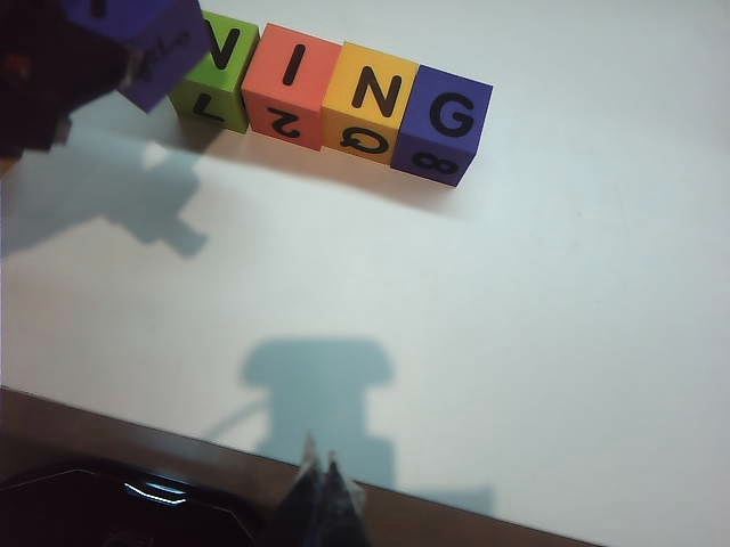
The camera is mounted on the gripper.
The spot at pixel (486, 26) is how far from the camera (centimetres)? 41.3 cm
Range to the spot at pixel (13, 288) (centimetres)? 32.9 cm
depth from camera for the spot at pixel (123, 399)
Measure in centimetres. 31.9 cm
What distance separates the spot at pixel (650, 86) from the camera (centimetres)? 41.5 cm
From this vantage point, how far off is the spot at pixel (374, 262) (centimetres)? 35.6 cm
What's the depth of the spot at pixel (259, 88) in this frame (centimetres)? 32.4 cm
From where this photo was taken, how far away is the spot at pixel (603, 459) (centimetres)? 33.8 cm
